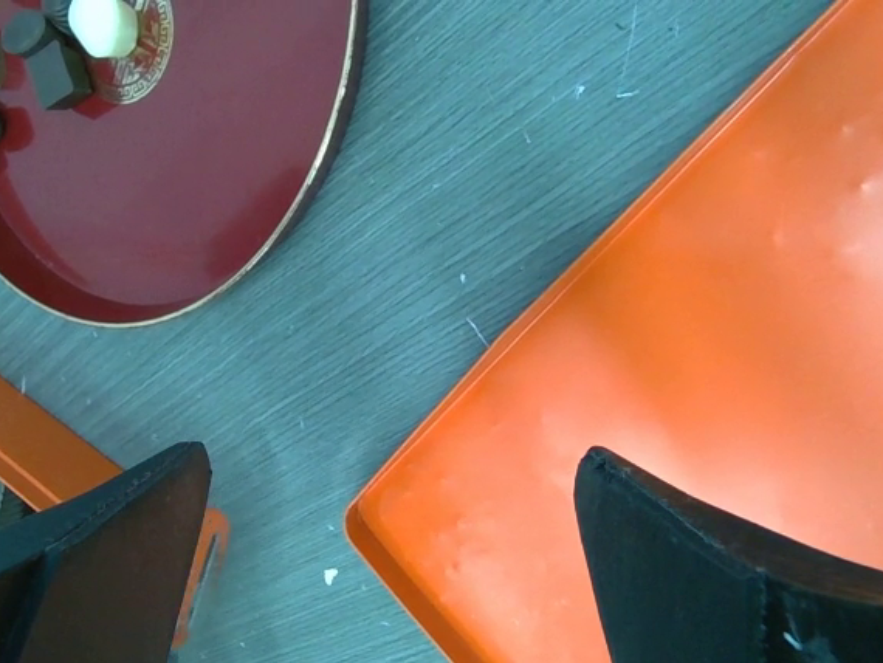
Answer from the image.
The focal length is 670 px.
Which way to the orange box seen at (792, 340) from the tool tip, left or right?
right
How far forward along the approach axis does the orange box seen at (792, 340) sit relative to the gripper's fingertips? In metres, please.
0.086m
